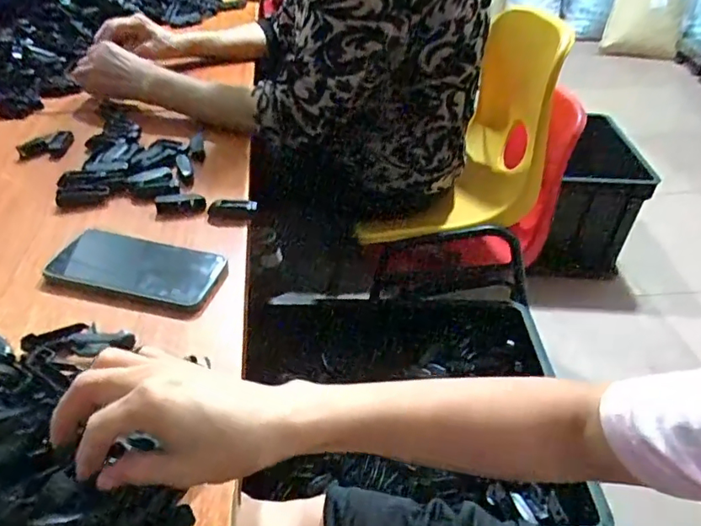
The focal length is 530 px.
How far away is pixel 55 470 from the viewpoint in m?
0.313

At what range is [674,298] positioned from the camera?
1432 mm

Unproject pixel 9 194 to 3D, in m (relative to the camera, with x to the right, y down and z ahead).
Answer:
(-0.411, -0.083, 0.640)

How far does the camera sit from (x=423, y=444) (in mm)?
328

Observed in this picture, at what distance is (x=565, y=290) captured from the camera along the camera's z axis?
58.46 inches

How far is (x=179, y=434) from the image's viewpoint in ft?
0.908

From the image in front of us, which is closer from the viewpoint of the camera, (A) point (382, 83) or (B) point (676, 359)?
(A) point (382, 83)

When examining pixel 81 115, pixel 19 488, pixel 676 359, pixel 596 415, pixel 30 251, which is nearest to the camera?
pixel 19 488

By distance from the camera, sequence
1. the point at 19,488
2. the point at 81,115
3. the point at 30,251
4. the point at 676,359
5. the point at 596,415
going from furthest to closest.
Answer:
1. the point at 676,359
2. the point at 81,115
3. the point at 30,251
4. the point at 596,415
5. the point at 19,488

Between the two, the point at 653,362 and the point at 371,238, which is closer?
the point at 371,238

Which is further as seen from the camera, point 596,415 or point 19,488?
point 596,415

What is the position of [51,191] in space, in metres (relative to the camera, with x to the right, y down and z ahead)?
(-0.359, -0.086, 0.638)

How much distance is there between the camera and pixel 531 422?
0.334 m

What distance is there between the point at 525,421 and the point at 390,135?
579 millimetres

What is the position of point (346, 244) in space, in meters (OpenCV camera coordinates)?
(-0.007, -0.033, 0.961)

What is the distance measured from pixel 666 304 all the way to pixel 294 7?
120.3 centimetres

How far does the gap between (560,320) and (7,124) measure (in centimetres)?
122.9

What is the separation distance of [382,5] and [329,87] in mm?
125

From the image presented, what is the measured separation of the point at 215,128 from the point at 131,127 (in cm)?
12.4

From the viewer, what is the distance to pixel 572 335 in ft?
4.430

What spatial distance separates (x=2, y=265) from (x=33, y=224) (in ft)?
0.234

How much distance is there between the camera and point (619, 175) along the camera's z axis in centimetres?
129.3

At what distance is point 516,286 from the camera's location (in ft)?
3.231
